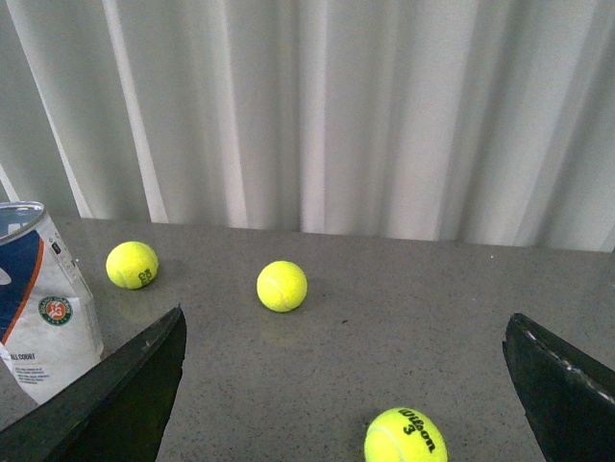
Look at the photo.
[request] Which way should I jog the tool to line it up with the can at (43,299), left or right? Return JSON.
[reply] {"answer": "left"}
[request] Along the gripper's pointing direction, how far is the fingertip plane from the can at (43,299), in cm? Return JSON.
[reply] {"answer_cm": 16.3}
